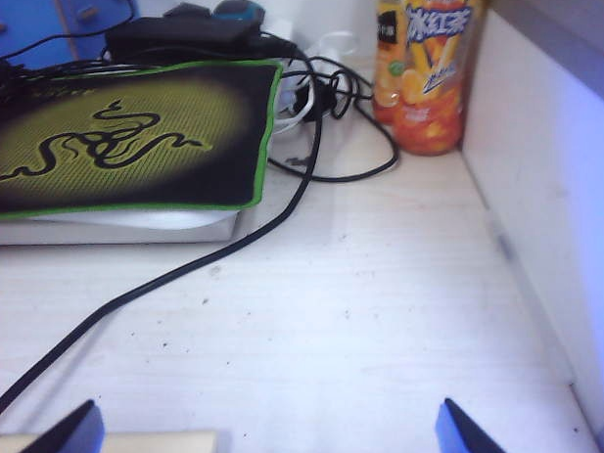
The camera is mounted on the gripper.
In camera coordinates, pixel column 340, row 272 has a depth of 31.4 centimeters.
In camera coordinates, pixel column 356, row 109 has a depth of 52.5 centimeters.
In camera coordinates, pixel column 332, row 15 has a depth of 63.5 centimeters.
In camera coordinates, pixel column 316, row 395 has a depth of 24.1 centimeters.
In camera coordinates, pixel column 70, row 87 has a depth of 45.3 centimeters.
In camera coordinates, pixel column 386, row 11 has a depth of 42.5 centimeters.
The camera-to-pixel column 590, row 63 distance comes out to 22.2 centimeters.
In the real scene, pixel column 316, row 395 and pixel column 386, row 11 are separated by 35.7 centimeters, point to point.
